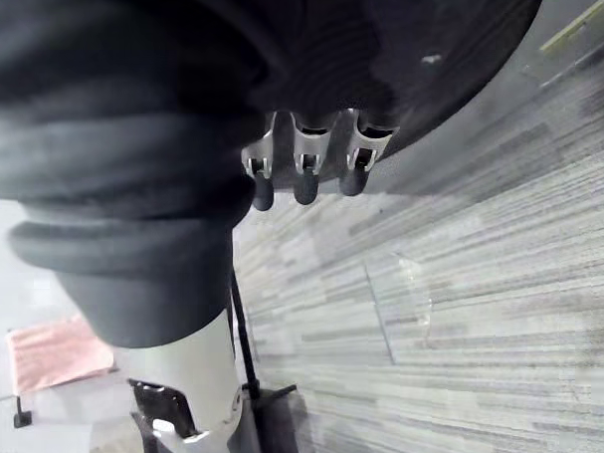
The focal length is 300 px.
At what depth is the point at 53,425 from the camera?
1138 mm

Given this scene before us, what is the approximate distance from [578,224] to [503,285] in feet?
0.58

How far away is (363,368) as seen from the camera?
1.03 meters

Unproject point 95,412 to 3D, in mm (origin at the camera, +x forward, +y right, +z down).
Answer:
(1228, -877, 789)

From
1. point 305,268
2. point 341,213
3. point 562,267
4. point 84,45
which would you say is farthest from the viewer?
point 305,268

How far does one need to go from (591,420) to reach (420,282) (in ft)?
1.31

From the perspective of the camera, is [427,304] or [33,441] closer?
[427,304]

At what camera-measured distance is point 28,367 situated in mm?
1139

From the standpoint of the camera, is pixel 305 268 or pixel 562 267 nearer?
pixel 562 267

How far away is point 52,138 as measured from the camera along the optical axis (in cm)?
4.3

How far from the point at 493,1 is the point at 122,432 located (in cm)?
128.0

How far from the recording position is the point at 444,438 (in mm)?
789

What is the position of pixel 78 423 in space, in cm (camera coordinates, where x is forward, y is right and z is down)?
(118.2, -91.9, 80.9)

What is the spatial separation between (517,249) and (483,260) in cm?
7.3

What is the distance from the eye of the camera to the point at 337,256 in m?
1.07

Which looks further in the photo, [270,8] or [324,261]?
[324,261]

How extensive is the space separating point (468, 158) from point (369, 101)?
2.286ft

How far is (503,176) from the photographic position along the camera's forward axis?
61.6 cm

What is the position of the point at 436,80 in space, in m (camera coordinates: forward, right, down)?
(0.120, 0.052, -0.057)

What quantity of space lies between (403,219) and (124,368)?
2.704 feet

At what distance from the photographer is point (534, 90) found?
1.827ft

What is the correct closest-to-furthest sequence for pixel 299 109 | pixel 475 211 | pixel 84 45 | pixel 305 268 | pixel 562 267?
pixel 84 45 → pixel 299 109 → pixel 562 267 → pixel 475 211 → pixel 305 268

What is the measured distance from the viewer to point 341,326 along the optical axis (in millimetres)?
1098
